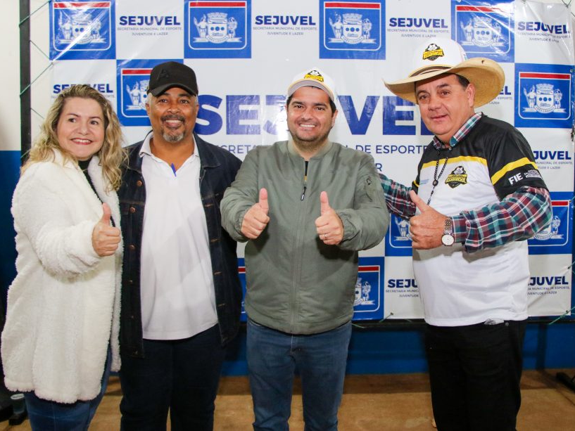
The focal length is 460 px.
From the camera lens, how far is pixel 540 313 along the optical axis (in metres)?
2.83

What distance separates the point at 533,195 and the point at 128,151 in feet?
4.76

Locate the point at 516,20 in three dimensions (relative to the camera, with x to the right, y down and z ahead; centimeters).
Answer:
(135, -115, 273)

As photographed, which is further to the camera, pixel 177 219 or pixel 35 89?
pixel 35 89

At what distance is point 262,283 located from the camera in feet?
5.44

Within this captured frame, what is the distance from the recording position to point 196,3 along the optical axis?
2.62 meters

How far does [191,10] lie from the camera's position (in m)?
2.62

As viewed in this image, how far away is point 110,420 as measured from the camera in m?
2.54

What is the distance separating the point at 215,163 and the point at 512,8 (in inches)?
83.8

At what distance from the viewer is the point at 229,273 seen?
1.79 metres

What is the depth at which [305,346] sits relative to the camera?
1.64 meters

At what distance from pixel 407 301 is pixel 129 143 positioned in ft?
6.25

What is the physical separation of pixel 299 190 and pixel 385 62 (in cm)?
140

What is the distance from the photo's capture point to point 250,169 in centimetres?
171

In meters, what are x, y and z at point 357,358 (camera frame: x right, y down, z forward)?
(0.48, 0.97, 3.15)

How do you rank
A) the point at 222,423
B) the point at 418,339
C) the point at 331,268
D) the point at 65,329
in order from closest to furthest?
1. the point at 65,329
2. the point at 331,268
3. the point at 222,423
4. the point at 418,339

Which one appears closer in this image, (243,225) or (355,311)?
(243,225)

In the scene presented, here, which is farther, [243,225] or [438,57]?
[438,57]

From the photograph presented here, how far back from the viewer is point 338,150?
1.73 metres

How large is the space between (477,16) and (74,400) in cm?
279

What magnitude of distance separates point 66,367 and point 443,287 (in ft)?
4.22

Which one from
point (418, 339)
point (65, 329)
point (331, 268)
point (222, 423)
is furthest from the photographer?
point (418, 339)

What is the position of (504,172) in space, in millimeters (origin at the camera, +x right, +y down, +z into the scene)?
(735, -146, 1566)
